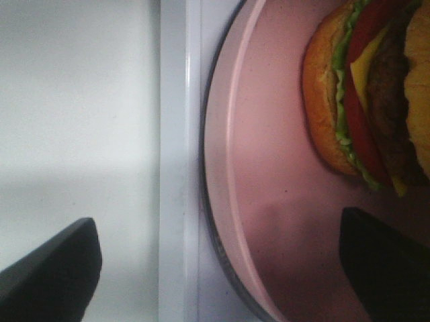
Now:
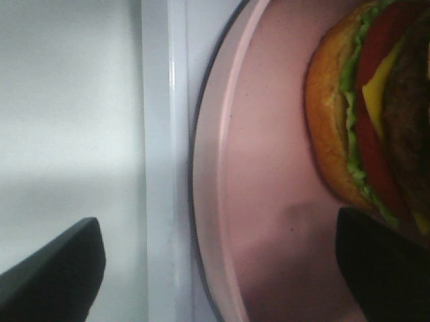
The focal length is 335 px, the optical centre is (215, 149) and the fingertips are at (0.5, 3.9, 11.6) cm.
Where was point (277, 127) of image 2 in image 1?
[277, 100]
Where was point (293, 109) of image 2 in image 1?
[291, 85]
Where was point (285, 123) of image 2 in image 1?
[284, 97]
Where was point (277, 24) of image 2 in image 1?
[279, 9]
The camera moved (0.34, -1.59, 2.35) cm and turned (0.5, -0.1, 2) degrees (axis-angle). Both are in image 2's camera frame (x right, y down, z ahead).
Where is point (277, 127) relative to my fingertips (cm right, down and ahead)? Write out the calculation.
Match in image 1: (277, 100)
Lens distortion: small
Without the rotation = (277, 100) rotated by (-0.5, 0.1, -2) degrees = (276, 101)
Shift in y = 101 - 127 = -26 px
Pixels from centre = 101 - 149 = -48 px
Depth = (focal length * move down - pixels from centre * move ahead) / shift = (335 * (-1.59) - (-48) * 2.35) / (-26) = (-532.65 - (-112.8)) / (-26) = -419.85 / (-26) = 16.1 cm
Right of the camera = (x - centre x) * depth / focal length = (277 - 215) * 16.1 / 335 = 3.0 cm
Down from the camera = (y - centre y) * depth / focal length = (127 - 149) * 16.1 / 335 = -1.1 cm
From the fingertips = (right, down, depth) - fingertips = (3.0, -1.1, 16.1) - (0.5, 3.9, 11.6) = (2.5, -5.0, 4.5) cm
If I closed now, would that point be between the fingertips? no
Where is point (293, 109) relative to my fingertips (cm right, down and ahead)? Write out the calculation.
Match in image 1: (291, 85)
Lens distortion: small
Without the rotation = (291, 85) rotated by (-0.5, 0.1, -2) degrees = (289, 85)
Shift in y = 85 - 109 = -24 px
Pixels from centre = 85 - 149 = -64 px
Depth = (focal length * move down - pixels from centre * move ahead) / shift = (335 * (-1.59) - (-64) * 2.35) / (-24) = (-532.65 - (-150.4)) / (-24) = -382.25 / (-24) = 15.9 cm
Right of the camera = (x - centre x) * depth / focal length = (293 - 215) * 15.9 / 335 = 3.7 cm
Down from the camera = (y - centre y) * depth / focal length = (109 - 149) * 15.9 / 335 = -1.9 cm
From the fingertips = (right, down, depth) - fingertips = (3.7, -1.9, 15.9) - (0.5, 3.9, 11.6) = (3.2, -5.8, 4.3) cm
If I closed now, would that point be between the fingertips? no
